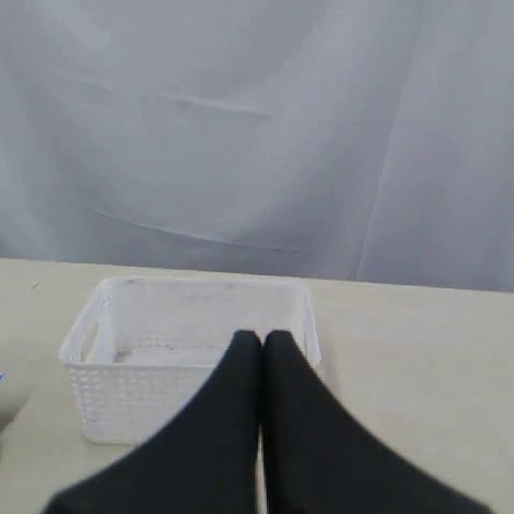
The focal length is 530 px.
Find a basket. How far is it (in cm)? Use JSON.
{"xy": [148, 337], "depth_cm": 58.0}
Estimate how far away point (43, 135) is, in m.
1.091
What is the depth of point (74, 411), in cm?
50.3
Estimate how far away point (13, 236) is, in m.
1.190
